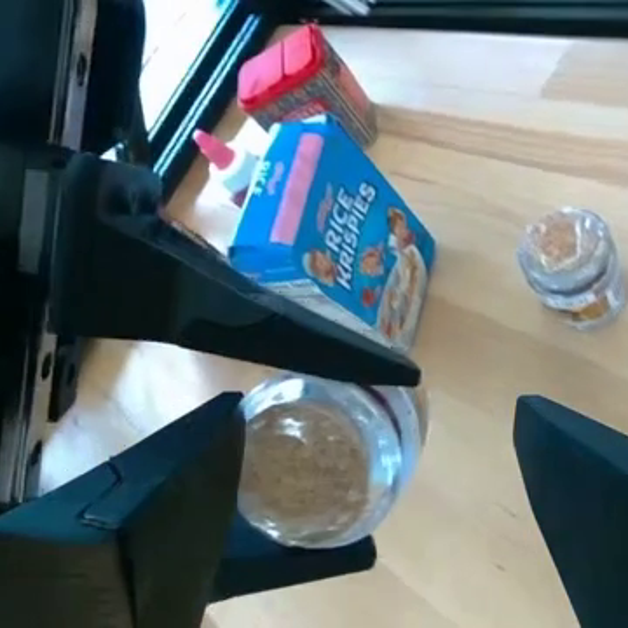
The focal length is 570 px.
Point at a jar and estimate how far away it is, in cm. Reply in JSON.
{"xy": [334, 430], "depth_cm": 11.1}
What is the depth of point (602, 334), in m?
0.28
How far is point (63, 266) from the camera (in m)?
0.09
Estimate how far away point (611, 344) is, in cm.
27.2
